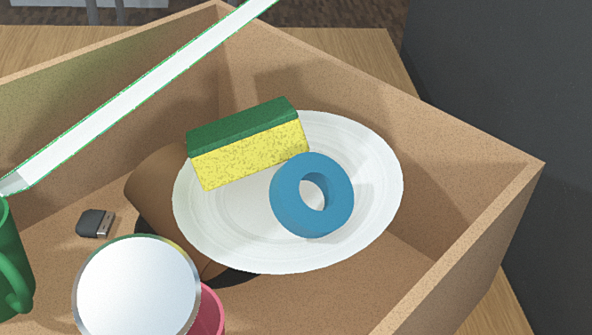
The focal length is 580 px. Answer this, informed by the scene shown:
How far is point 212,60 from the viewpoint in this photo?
0.70 meters

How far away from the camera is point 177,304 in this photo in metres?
0.40

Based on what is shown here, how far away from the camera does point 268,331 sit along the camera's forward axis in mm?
533

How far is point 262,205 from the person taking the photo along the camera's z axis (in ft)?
1.66

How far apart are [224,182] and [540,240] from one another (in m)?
0.34

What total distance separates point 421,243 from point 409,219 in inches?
1.16

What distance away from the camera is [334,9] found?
242.4 centimetres

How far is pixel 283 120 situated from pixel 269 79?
7.51 inches

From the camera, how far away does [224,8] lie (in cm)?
64.9

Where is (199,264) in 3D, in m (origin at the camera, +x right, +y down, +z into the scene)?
(-0.084, 0.084, 0.511)

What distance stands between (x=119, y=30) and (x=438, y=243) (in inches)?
24.55

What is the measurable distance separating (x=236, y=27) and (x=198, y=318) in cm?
24.3

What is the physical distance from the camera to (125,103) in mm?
399

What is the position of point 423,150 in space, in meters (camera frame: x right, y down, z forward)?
(0.121, -0.016, 0.547)

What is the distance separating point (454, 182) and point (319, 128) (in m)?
0.14

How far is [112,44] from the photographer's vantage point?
577mm

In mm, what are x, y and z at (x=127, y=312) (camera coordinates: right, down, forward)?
(-112, 96, 393)

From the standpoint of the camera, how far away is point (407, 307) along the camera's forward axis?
35.9cm
